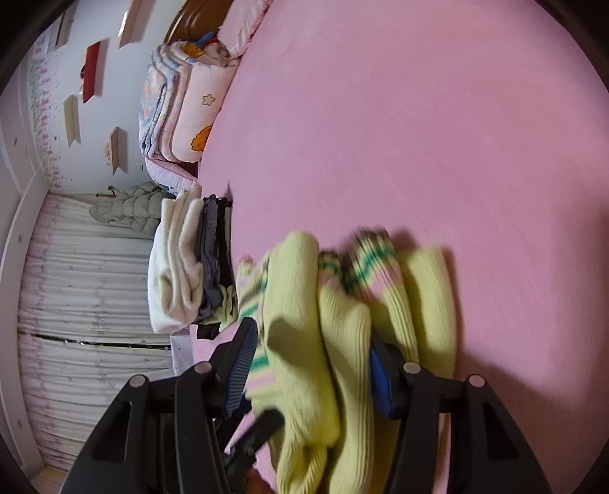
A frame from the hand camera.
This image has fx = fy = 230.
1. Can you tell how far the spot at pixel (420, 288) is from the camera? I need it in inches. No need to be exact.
4 in
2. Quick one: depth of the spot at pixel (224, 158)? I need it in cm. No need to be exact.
58 cm
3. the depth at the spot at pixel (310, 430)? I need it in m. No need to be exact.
0.09 m
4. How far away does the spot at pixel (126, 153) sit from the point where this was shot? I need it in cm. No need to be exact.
151 cm
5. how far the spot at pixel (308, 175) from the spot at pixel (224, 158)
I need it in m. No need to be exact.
0.48 m
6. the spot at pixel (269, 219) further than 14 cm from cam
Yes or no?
yes
